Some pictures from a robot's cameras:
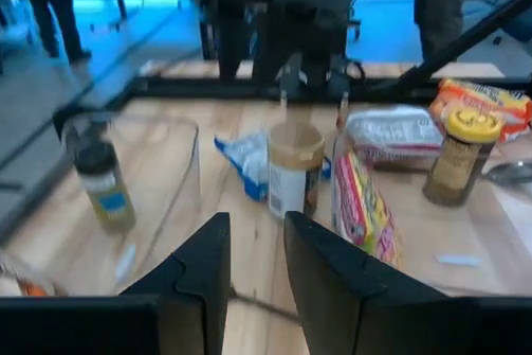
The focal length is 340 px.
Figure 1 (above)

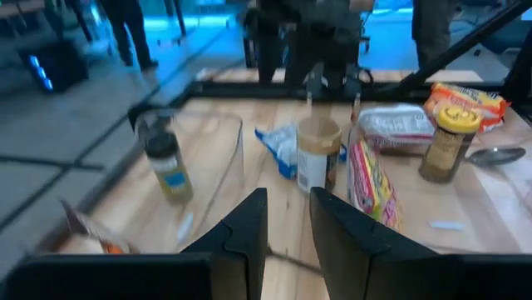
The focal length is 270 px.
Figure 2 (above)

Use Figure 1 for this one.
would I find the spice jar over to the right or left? Right
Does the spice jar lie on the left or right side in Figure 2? Right
